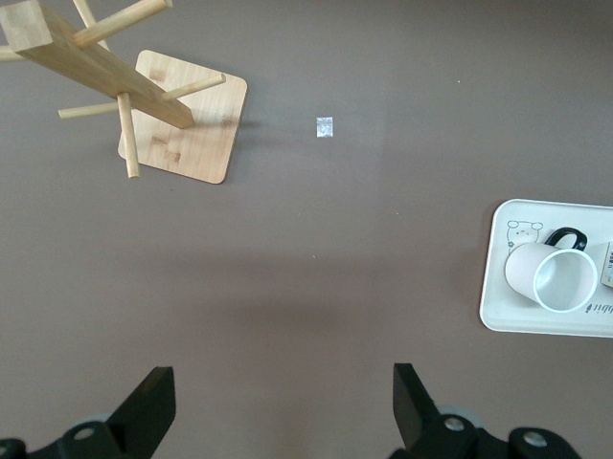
Estimate the distance between the camera and the cup. [millimeters]
Write "n/a" for anything that's not in the picture.
609 mm

Where in the image do you see the tray, and how far from the camera (in millimeters)? Write "n/a" for anything that's not in the picture.
(498, 306), 611 mm

